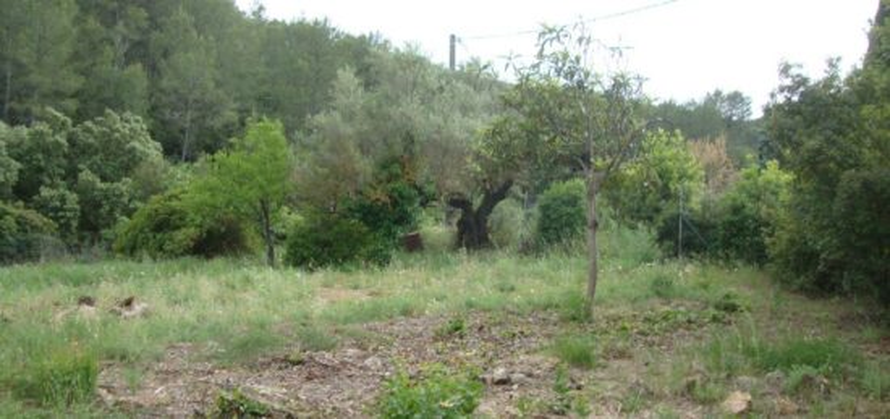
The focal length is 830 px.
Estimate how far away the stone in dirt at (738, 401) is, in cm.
521.9
